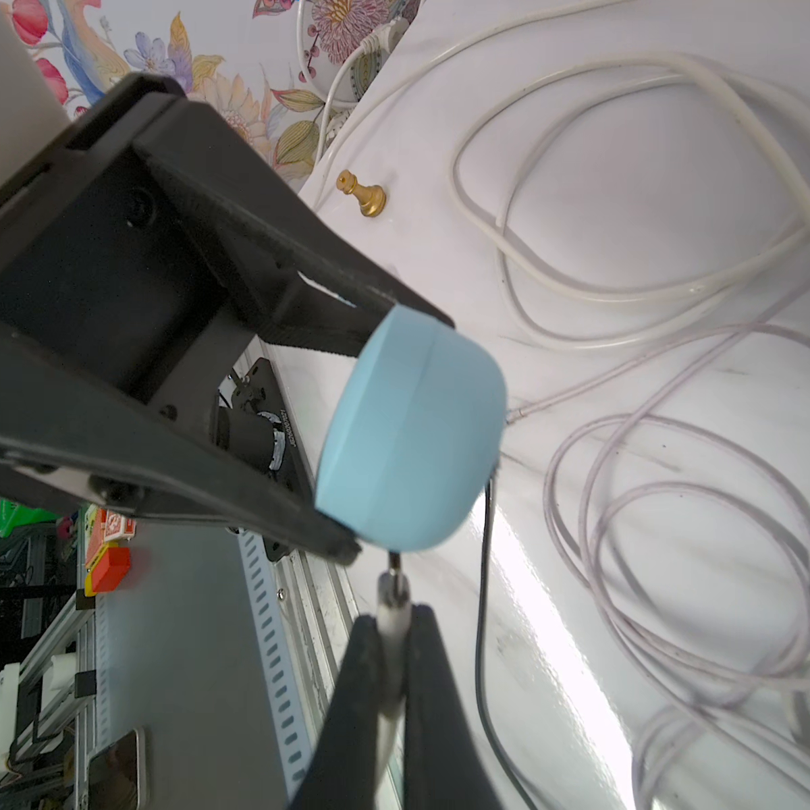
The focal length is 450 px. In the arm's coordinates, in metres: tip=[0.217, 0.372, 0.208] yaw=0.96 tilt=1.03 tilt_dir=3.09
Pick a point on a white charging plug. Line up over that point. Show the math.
White charging plug: at (393, 590)
Where the gripper would land: (616, 604)
Error right in the picture: about 0.011 m (measured parallel to the ground, though from here the point appears left of the landing spot)
Error up in the picture: about 0.012 m
Picture right, in the arm's axes = (cos(yaw), sin(yaw)) = (cos(0.96), sin(0.96)) = (0.574, 0.819)
Picture up, in the arm's axes = (-sin(yaw), cos(yaw)) = (-0.819, 0.574)
Move = error right * picture right + error up * picture up = 0.011 * (0.574, 0.819) + 0.012 * (-0.819, 0.574) = (-0.004, 0.016) m
Goal = tip + move = (0.217, 0.372) + (-0.004, 0.016) = (0.213, 0.388) m
Length of the move = sqrt((-0.004)^2 + 0.016^2) = 0.016 m
Lined up before moving (within 0.02 m)? 0.016 < 0.02, so yes
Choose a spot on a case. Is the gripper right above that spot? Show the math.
Case: at (412, 431)
Where the gripper would land: (616, 604)
Error right in the picture: about 0.028 m (measured parallel to the ground, though from here the point appears left of the landing spot)
Error up in the picture: about 0.034 m
Picture right, in the arm's axes = (cos(yaw), sin(yaw)) = (cos(0.96), sin(0.96)) = (0.574, 0.819)
Picture up, in the arm's axes = (-sin(yaw), cos(yaw)) = (-0.819, 0.574)
Move = error right * picture right + error up * picture up = 0.028 * (0.574, 0.819) + 0.034 * (-0.819, 0.574) = (-0.012, 0.042) m
Goal = tip + move = (0.217, 0.372) + (-0.012, 0.042) = (0.205, 0.414) m
Length of the move = sqrt((-0.012)^2 + 0.042^2) = 0.044 m
Lined up (within 0.02 m)? 0.044 >= 0.02, so no
